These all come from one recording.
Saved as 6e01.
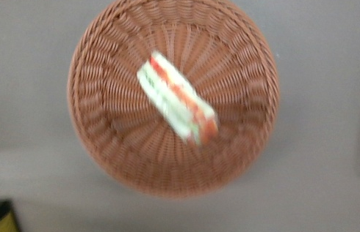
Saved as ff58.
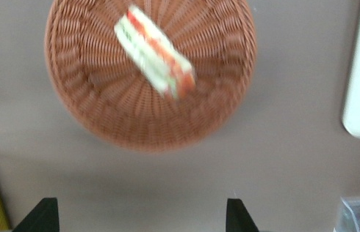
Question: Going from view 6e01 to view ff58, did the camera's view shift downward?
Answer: yes

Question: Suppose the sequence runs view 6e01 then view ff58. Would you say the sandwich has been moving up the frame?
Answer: yes

